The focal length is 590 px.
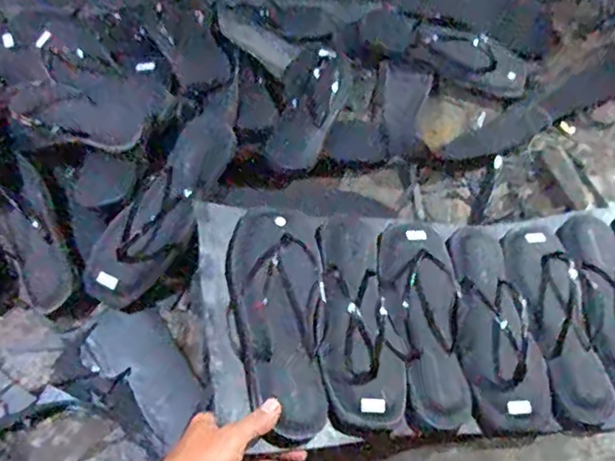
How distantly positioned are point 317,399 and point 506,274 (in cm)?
28.6

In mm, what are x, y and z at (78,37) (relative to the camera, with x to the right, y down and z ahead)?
(-306, -259, 816)

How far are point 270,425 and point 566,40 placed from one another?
79.4 cm

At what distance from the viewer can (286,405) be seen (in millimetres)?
548

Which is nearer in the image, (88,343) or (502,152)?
(88,343)

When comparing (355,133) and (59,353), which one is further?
(355,133)

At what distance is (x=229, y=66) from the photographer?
0.802 meters

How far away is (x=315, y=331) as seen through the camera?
1.960 feet

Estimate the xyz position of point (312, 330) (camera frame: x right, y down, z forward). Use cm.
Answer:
(0.6, 10.2, 59.8)

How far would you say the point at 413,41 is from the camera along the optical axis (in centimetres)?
91.2

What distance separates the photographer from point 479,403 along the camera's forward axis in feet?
1.954

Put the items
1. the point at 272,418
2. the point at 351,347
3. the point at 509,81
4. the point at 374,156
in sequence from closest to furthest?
the point at 272,418, the point at 351,347, the point at 374,156, the point at 509,81

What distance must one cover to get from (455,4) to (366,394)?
0.669 meters

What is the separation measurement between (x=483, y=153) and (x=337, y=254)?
0.308m

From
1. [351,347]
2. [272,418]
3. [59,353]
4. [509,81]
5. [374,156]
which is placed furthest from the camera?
[509,81]

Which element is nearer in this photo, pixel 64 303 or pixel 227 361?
pixel 227 361

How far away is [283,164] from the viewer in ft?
2.440

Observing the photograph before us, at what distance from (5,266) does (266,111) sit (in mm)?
366

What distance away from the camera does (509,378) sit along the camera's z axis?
613mm

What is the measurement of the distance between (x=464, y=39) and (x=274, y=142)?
15.02 inches

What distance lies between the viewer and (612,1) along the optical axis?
3.294 feet

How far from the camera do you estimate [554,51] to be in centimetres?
92.7

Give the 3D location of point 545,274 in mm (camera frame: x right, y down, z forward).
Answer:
(286, 52, 686)
